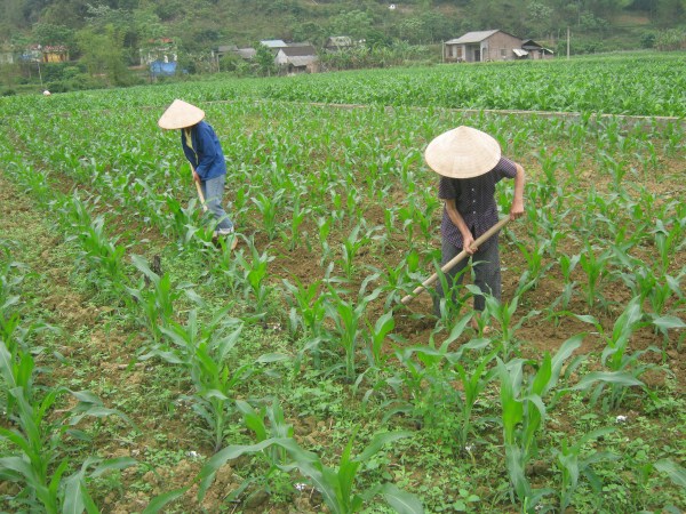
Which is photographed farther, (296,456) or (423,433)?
(423,433)

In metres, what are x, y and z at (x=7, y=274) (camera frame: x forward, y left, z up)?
(4.29, 2.45, -0.13)

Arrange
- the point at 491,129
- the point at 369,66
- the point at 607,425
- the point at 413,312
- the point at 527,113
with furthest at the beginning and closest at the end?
the point at 369,66
the point at 527,113
the point at 491,129
the point at 413,312
the point at 607,425

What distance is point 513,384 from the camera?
2365mm

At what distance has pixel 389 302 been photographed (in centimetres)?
350

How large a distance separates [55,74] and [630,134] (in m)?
51.3

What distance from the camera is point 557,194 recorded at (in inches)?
206

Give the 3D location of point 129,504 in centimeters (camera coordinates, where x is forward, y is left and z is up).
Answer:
(235, 85, -99)

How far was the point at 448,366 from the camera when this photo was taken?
2.92 meters

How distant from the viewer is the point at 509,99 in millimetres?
11422

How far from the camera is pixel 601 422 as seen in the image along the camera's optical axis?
2.68 meters

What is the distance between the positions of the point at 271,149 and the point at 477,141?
216 inches

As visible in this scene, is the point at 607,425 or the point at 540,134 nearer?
the point at 607,425

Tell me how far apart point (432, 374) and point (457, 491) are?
1.72ft

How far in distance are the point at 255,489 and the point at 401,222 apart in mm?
3520

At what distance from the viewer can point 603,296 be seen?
3672 millimetres

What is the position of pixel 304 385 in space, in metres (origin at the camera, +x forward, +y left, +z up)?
(3.11, 0.20, -0.68)

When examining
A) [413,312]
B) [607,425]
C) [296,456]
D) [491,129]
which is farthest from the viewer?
[491,129]

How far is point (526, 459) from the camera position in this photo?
2.26 metres

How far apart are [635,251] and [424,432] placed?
9.01 feet

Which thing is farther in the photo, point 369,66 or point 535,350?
point 369,66

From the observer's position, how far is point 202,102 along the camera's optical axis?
63.7 feet

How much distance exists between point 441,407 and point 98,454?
156 cm
